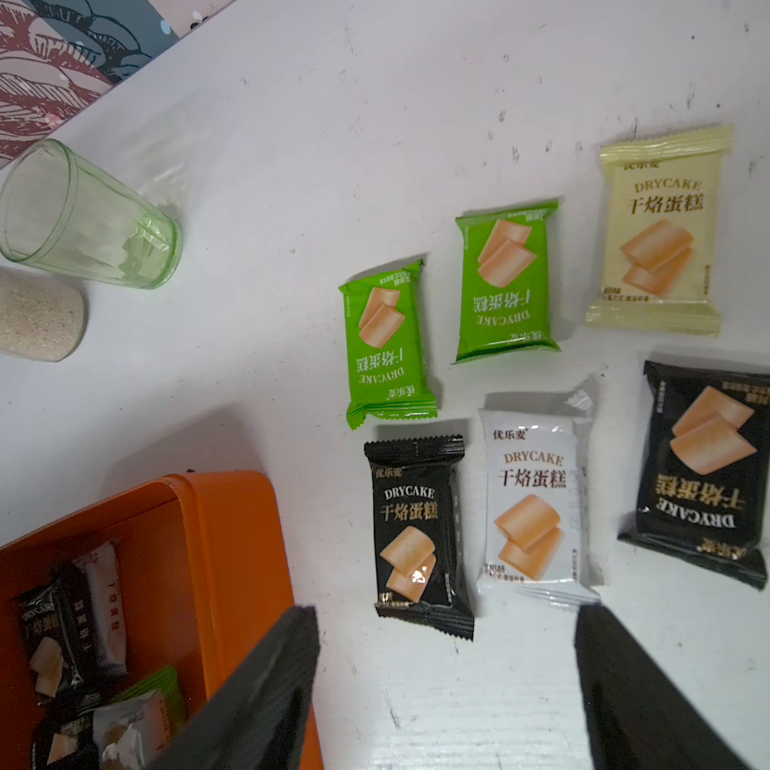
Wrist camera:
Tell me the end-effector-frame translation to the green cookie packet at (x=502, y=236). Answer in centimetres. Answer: The TCP reaches the green cookie packet at (x=502, y=236) after a tool-frame translation of 3.0 cm right, 5.1 cm up and 16.4 cm forward.
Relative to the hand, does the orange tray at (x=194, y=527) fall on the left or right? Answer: I'd say left.
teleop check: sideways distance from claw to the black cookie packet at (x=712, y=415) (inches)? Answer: Looks like 4.3 in right.
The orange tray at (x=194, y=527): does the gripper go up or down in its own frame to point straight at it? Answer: In the end effector's frame, the vertical direction toward the orange tray at (x=194, y=527) is down.
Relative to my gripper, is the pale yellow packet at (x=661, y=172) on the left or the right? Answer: My answer: right.
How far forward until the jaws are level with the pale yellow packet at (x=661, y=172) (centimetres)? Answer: Approx. 15.3 cm.
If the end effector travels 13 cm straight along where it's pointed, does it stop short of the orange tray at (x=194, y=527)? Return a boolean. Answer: False
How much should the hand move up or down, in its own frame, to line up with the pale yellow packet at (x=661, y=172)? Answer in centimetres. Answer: In the end effector's frame, the vertical correction needed to align with the pale yellow packet at (x=661, y=172) is 7.9 cm up.
